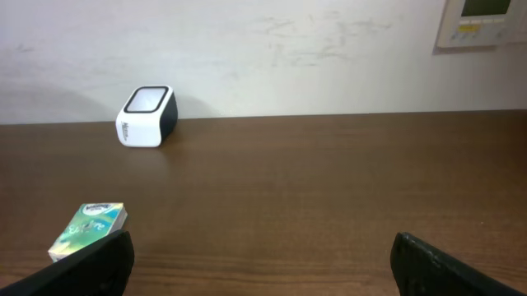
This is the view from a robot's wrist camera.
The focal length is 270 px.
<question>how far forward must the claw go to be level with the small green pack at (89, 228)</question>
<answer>about 165 mm</answer>
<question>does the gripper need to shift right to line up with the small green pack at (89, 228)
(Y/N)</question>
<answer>N</answer>
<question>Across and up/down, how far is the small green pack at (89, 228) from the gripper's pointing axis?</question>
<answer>199 mm left, then 142 mm down</answer>
